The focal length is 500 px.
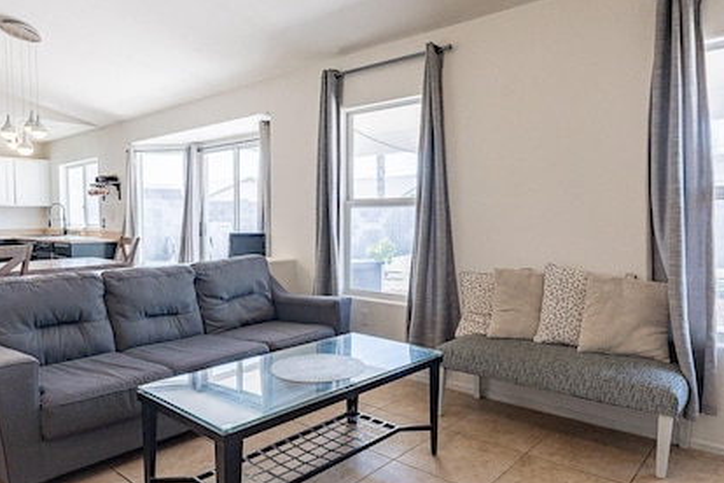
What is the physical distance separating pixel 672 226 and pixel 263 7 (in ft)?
9.94

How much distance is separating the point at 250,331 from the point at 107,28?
115 inches

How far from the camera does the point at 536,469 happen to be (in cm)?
260

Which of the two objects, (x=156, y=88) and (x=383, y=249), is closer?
(x=383, y=249)

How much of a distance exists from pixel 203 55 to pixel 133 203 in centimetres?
318

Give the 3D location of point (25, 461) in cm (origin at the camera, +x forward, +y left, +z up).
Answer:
(225, 145, -93)

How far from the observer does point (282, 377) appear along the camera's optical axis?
236 cm

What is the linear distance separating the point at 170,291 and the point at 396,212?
1834 millimetres

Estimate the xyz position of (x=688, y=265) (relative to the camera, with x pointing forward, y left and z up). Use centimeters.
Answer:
(264, -171, -11)

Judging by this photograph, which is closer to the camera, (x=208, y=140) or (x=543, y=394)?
(x=543, y=394)

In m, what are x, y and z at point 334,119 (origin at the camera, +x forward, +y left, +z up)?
(4.21, 0.23, 1.06)

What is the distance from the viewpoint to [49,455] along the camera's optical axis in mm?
2322

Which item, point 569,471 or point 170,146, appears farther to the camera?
point 170,146

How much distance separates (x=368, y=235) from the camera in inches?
172

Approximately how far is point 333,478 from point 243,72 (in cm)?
372

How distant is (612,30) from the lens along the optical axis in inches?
112

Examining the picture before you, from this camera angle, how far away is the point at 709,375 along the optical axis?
2626 millimetres

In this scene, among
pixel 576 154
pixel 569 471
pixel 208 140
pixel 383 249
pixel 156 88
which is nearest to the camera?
pixel 569 471

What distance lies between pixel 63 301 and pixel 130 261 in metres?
2.28

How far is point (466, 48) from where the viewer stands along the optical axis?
3.46m

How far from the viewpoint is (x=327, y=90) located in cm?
418

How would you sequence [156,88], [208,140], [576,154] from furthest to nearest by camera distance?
1. [208,140]
2. [156,88]
3. [576,154]

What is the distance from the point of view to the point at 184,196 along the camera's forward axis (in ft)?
21.7
